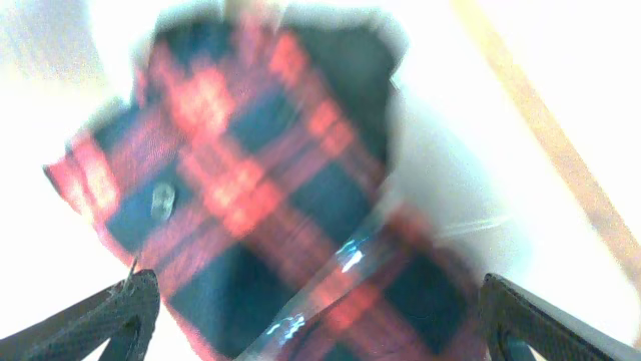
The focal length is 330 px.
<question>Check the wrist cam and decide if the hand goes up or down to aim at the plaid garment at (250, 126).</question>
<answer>up</answer>
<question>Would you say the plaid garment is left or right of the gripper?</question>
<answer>left</answer>
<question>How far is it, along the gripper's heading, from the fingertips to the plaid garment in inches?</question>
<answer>roughly 4.9 inches</answer>
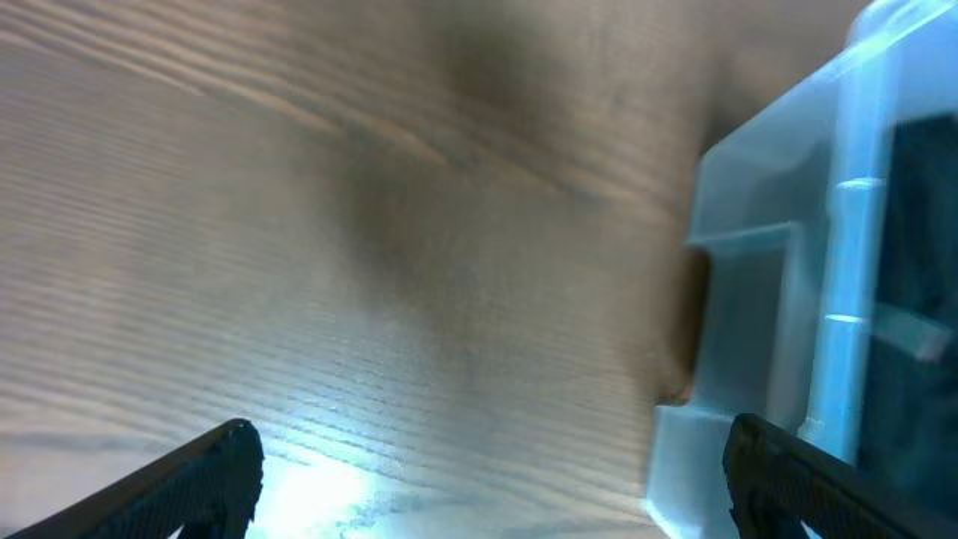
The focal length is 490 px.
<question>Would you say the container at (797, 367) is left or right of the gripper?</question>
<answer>right</answer>
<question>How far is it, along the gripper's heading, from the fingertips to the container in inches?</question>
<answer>roughly 3.0 inches</answer>
